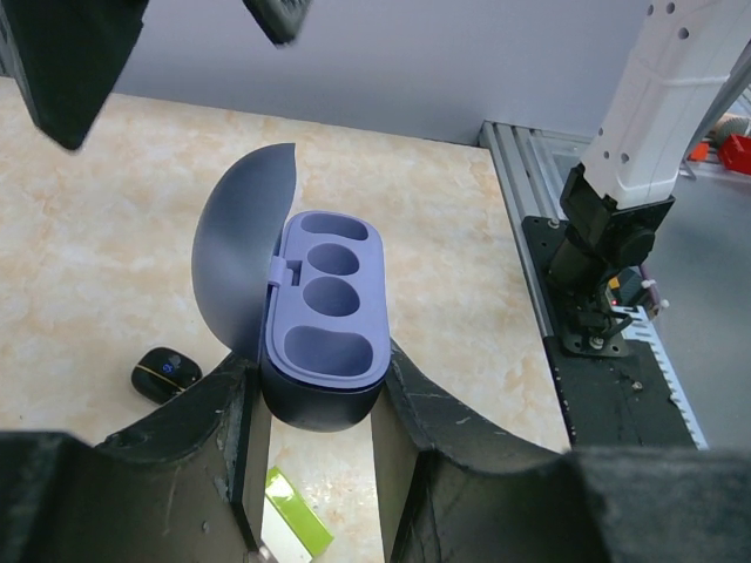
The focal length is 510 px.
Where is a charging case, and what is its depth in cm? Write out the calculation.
Position in the image: (288, 278)
Opposite edges: (220, 181), (378, 394)
Size in the image = √((378 - 220)² + (394 - 181)²) = 265 px
Actual size ≈ 5.8 cm
Depth = focal length × actual size / size in the image = 510 × 5.8 / 265 = 11.2 cm
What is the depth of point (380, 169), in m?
0.664
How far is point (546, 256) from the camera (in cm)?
58.5
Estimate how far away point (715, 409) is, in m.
0.483
